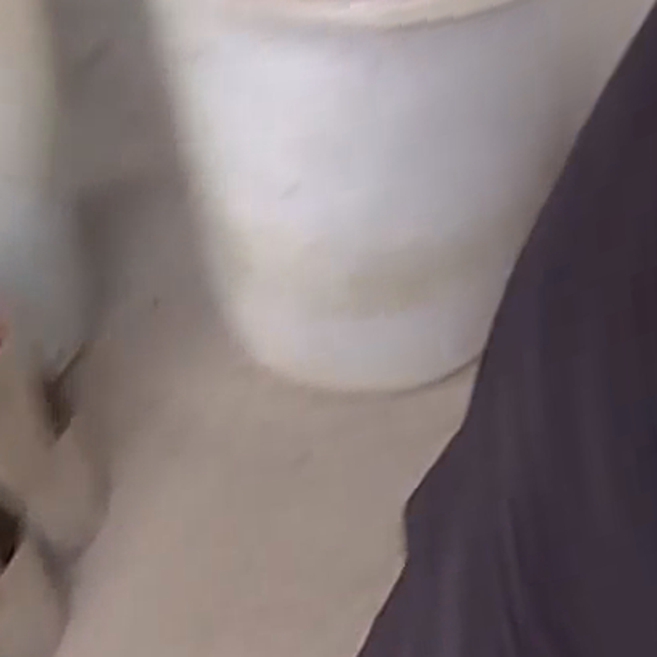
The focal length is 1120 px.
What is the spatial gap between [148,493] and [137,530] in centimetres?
3.9

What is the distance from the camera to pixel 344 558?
1.053 metres

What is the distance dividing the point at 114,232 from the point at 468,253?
0.457 m

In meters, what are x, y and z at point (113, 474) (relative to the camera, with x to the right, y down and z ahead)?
(-0.208, 0.141, 1.071)

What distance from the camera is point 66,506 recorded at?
104.2 centimetres

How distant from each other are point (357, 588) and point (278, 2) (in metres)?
0.524

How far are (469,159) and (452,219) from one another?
0.066 meters

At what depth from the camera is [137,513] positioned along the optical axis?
1059 mm

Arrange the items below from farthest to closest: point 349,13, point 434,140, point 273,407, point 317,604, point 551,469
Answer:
point 273,407, point 317,604, point 434,140, point 349,13, point 551,469

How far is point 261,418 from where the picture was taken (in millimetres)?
1137

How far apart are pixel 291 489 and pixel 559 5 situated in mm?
505

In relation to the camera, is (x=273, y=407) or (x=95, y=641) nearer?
(x=95, y=641)

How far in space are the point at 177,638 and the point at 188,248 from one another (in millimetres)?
535

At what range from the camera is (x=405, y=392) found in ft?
3.827

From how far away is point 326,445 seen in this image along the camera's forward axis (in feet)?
3.702

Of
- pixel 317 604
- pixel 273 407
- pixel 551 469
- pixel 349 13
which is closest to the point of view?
pixel 551 469

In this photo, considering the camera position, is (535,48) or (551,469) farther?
(535,48)

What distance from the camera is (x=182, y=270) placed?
1.381 metres

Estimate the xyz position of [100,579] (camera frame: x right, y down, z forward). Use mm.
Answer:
(-209, 230, 1009)

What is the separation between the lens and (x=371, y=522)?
1078 millimetres

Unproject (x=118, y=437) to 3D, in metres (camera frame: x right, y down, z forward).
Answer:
(-0.202, 0.105, 1.066)

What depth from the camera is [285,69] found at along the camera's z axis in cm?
84.0
